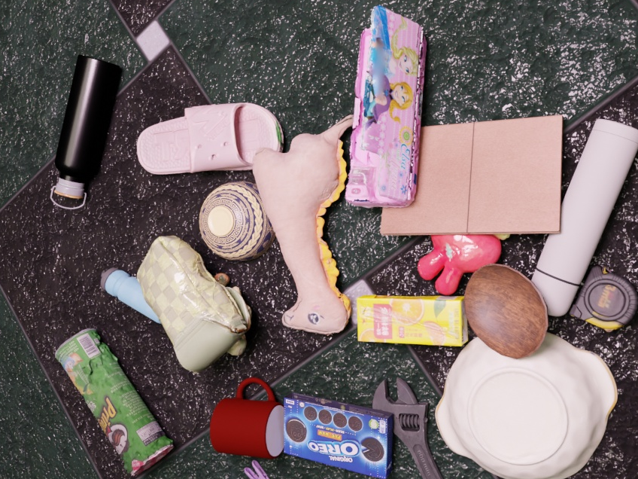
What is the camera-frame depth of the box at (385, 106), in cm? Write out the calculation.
Opposite edges: (397, 13), (381, 207)
Actual span parallel to the image plane ≈ 23.4 cm
Span in pixels = √((397 - 381)² + (207 - 13)²) = 195 px
Focal length ≈ 690 px
Depth = focal length · actual span / span in pixels = 690 · 23.4 / 195 = 82.8 cm
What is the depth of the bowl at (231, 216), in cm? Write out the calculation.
Opposite edges: (236, 181), (236, 260)
Actual span parallel to the image plane ≈ 10.9 cm
Span in pixels = 260 - 181 = 79 px
Depth = focal length · actual span / span in pixels = 690 · 10.9 / 79 = 95.2 cm
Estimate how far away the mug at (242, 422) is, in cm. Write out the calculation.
Opposite edges: (250, 377), (250, 456)
Actual span parallel to the image plane ≈ 10.8 cm
Span in pixels = 456 - 377 = 79 px
Depth = focal length · actual span / span in pixels = 690 · 10.8 / 79 = 94.3 cm
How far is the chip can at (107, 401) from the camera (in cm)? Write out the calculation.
Opposite edges: (70, 338), (154, 463)
Actual span parallel to the image plane ≈ 22.4 cm
Span in pixels = √((154 - 70)² + (463 - 338)²) = 151 px
Depth = focal length · actual span / span in pixels = 690 · 22.4 / 151 = 102.4 cm
